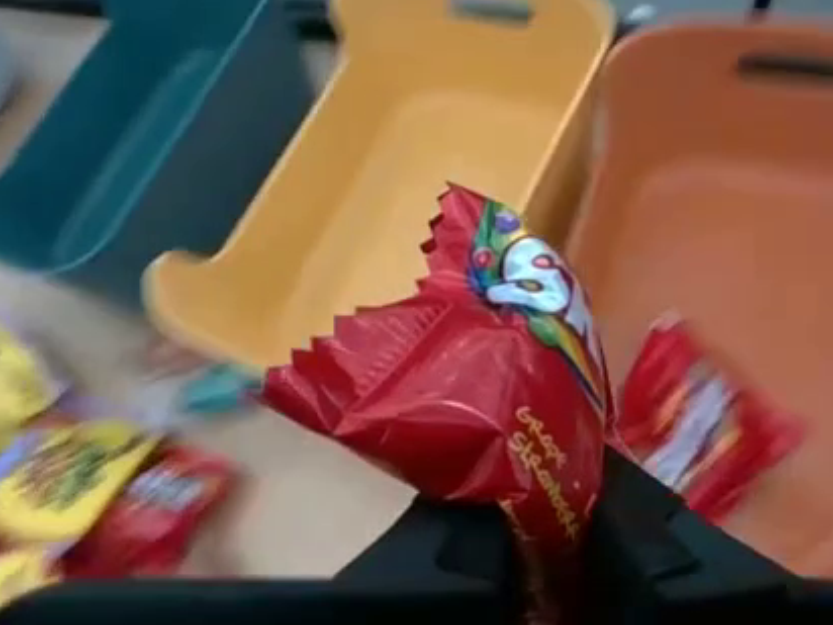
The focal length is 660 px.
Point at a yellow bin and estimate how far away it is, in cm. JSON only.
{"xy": [451, 104], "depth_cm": 36.6}
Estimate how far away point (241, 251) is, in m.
0.312
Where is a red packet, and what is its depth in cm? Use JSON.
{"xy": [708, 435], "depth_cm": 25.3}
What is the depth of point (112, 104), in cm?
40.8
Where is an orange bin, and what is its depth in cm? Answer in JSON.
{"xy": [807, 213], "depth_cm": 29.5}
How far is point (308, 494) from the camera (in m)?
0.304
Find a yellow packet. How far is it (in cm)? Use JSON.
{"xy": [15, 573], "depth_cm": 28.1}
